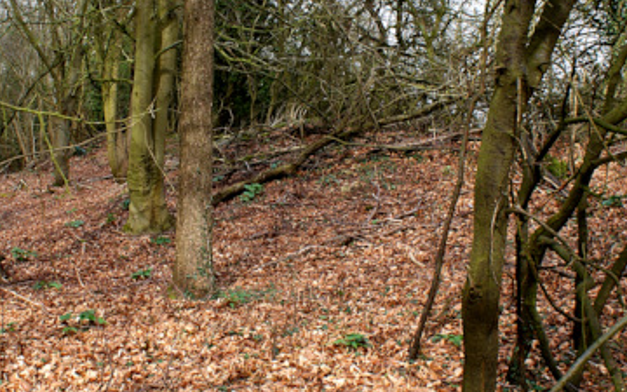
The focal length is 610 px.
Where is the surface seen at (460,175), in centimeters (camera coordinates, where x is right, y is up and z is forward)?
(96, 14, 403)

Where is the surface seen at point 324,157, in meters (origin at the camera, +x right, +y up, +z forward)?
(0.23, 0.80, 12.58)

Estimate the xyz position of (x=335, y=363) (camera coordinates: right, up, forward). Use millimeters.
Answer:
(164, -1281, 4724)

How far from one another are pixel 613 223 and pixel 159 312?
5696mm

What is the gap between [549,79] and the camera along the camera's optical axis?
21.8 ft

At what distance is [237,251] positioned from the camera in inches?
333

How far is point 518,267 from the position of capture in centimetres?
362

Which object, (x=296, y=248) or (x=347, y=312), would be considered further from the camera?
(x=296, y=248)

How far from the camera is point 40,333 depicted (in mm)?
5315

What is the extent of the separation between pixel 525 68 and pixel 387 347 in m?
2.73

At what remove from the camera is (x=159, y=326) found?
218 inches

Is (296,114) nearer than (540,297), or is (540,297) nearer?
(540,297)

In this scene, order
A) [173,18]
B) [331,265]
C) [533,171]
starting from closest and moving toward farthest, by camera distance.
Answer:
[533,171]
[331,265]
[173,18]

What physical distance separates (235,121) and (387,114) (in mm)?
6748

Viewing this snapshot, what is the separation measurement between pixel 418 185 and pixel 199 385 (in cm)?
685

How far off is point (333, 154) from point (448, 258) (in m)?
5.83

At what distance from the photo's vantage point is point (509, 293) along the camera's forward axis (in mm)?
5852

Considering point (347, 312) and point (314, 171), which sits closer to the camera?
point (347, 312)

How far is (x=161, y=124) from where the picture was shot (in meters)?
9.71

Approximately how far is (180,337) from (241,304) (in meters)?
1.02

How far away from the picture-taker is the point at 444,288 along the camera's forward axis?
613 centimetres

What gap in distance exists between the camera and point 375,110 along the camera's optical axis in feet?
39.0

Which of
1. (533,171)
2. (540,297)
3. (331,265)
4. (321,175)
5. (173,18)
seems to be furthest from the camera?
(321,175)
